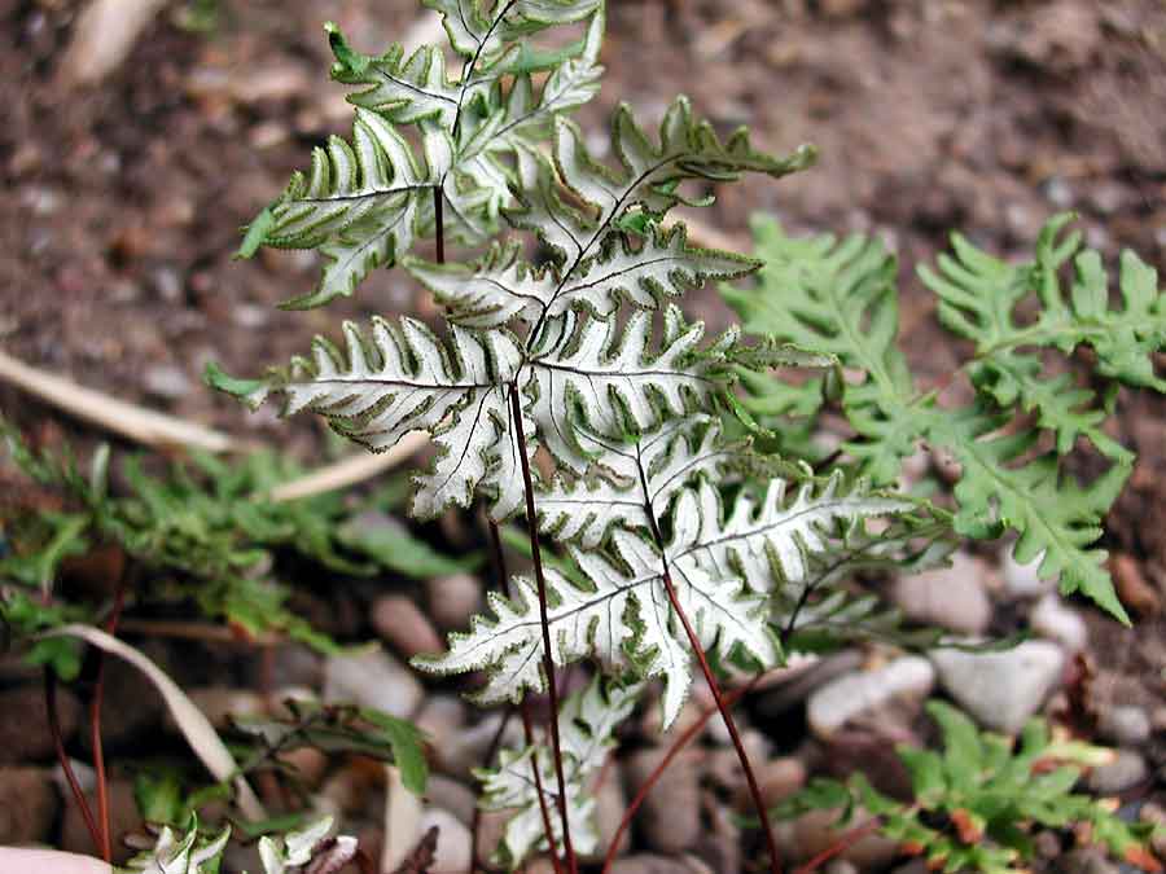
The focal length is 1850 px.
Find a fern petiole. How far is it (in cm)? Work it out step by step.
Position in the image: (65, 758)
Edge pixels: (45, 666), (97, 852)
Size in the image = sqrt((97 - 45)^2 + (852 - 666)^2) = 193 px
True size: about 2.9 cm
Depth = focal length * true size / size in the image = 1850 * 2.9 / 193 = 27.8 cm
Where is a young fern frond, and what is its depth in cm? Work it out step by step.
Position in the image: (482, 389)
Edge pixels: (218, 385), (727, 377)
Size in the image = sqrt((727 - 218)^2 + (385 - 377)^2) = 509 px
True size: about 6.3 cm
Depth = focal length * true size / size in the image = 1850 * 6.3 / 509 = 22.9 cm
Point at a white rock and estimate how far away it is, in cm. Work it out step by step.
Position in the image: (1002, 681)
Edge pixels: (941, 684), (1060, 677)
Size in the image = sqrt((1060 - 941)^2 + (684 - 677)^2) = 119 px
True size: about 2.0 cm
Depth = focal length * true size / size in the image = 1850 * 2.0 / 119 = 31.1 cm
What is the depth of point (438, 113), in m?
0.228
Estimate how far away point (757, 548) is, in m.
0.249
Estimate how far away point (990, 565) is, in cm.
34.1
